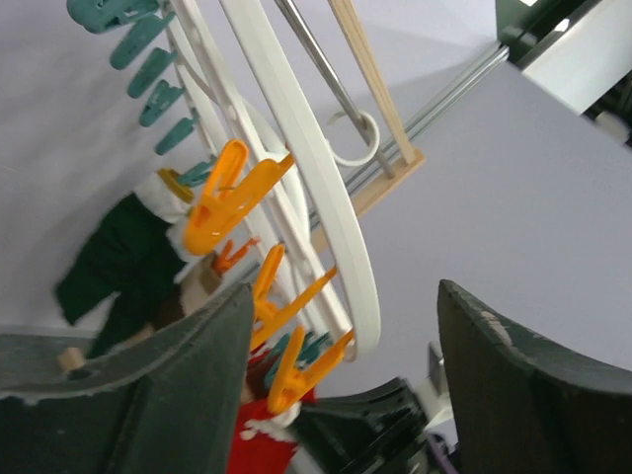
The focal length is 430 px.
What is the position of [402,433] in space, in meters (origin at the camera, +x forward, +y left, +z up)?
(0.364, -0.075, -0.170)

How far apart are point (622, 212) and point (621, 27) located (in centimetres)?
103.8

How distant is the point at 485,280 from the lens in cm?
76.4

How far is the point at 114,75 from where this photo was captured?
500 millimetres

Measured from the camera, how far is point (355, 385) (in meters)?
0.810

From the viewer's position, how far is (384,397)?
1.258ft

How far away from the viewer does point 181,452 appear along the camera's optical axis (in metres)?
0.086

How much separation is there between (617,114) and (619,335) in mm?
2251

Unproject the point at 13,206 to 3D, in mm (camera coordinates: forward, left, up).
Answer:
(546, 366, 36)

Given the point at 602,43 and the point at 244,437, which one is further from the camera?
the point at 602,43

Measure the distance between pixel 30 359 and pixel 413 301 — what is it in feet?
2.037

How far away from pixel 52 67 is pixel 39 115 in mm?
57

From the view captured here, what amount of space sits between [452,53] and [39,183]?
70.8cm

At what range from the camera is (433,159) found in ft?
2.837

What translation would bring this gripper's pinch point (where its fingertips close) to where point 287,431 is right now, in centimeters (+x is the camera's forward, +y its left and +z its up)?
(22.6, 3.4, -15.1)

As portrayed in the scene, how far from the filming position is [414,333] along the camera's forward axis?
79.3 cm

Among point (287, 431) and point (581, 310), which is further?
point (581, 310)

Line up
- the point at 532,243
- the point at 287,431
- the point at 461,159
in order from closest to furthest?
the point at 287,431
the point at 532,243
the point at 461,159

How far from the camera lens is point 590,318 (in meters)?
0.680

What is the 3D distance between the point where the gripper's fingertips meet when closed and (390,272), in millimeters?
708

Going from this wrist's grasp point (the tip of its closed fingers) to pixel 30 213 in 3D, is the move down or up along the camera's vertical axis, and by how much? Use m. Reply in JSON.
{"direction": "up", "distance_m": 0.048}

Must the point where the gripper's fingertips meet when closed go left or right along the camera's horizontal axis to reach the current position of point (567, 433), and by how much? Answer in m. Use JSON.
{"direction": "right", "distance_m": 0.026}

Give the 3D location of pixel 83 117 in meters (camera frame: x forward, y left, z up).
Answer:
(0.517, 0.269, 0.140)

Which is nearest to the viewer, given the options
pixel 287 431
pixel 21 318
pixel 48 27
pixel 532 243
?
pixel 287 431

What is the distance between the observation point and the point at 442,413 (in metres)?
0.365

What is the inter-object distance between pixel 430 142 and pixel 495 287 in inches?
12.87
